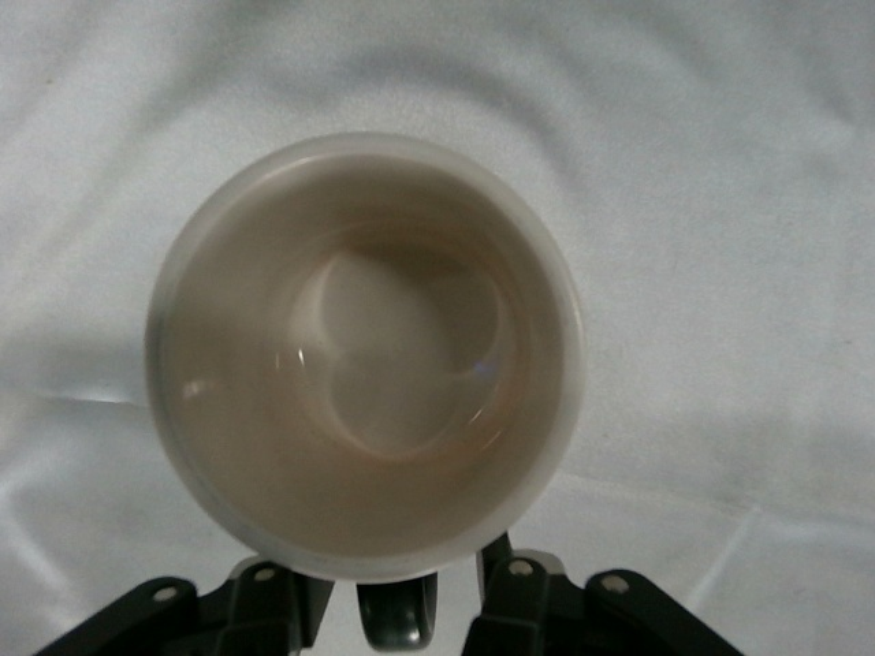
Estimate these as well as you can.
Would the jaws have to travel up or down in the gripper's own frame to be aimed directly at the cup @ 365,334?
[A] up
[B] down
[A]
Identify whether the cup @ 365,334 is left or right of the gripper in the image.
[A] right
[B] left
[B]
